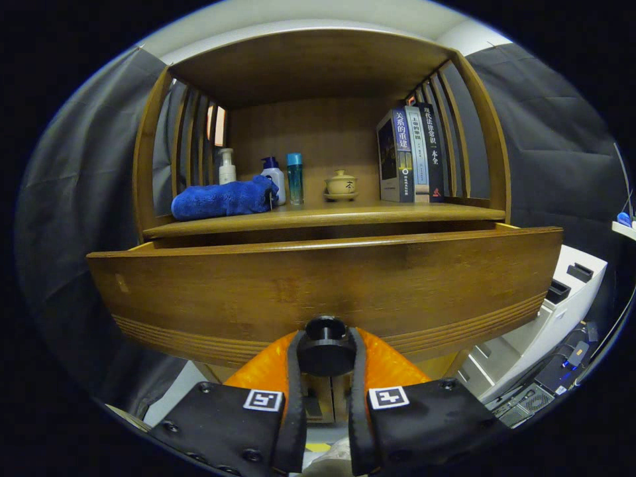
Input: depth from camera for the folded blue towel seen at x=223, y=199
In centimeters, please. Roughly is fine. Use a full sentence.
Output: The folded blue towel seen at x=223, y=199 is at a depth of 30 centimeters.
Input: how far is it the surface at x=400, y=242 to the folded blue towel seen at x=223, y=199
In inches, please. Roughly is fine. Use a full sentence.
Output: As the crow flies, the surface at x=400, y=242 to the folded blue towel seen at x=223, y=199 is 10 inches.
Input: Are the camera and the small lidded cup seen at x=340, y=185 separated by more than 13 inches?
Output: Yes.
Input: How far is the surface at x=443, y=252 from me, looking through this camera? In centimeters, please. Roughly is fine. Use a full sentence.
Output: From the lens, the surface at x=443, y=252 is about 13 centimeters away.
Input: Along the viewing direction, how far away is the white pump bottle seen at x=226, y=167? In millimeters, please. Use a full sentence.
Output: The z-distance from the camera to the white pump bottle seen at x=226, y=167 is 463 millimeters.
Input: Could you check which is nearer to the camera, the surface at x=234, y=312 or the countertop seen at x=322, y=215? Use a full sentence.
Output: In the comparison between the surface at x=234, y=312 and the countertop seen at x=322, y=215, the closer to the camera is the surface at x=234, y=312.
